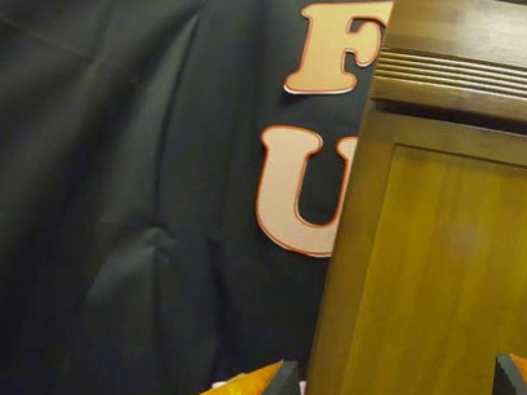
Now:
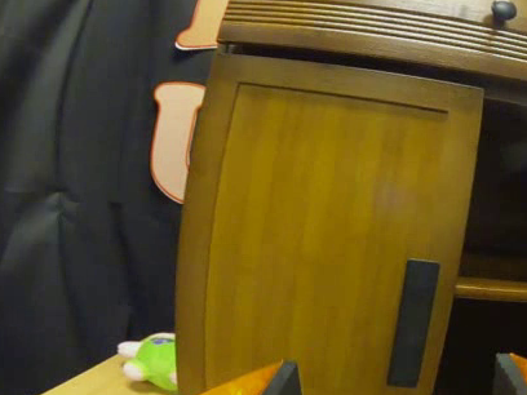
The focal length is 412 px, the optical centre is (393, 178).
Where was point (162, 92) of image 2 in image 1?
[270, 135]
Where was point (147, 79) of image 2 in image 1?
[253, 120]
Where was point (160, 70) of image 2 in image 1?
[267, 112]
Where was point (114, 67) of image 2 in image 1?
[217, 105]
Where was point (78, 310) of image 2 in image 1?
[165, 344]
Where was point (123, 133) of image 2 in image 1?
[225, 173]
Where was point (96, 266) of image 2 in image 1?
[188, 300]
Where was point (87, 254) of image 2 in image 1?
[180, 288]
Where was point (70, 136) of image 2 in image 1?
[174, 171]
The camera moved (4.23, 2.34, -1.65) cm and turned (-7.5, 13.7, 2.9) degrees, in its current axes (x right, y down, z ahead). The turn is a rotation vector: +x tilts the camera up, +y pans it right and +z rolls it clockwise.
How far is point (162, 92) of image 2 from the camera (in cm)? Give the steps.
Match in image 1: (270, 135)
Lens distortion: too large to triangulate
Depth by eye: about 104.0 cm
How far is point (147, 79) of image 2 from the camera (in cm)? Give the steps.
Match in image 1: (253, 120)
Lens distortion: too large to triangulate
Depth by eye: about 104.1 cm
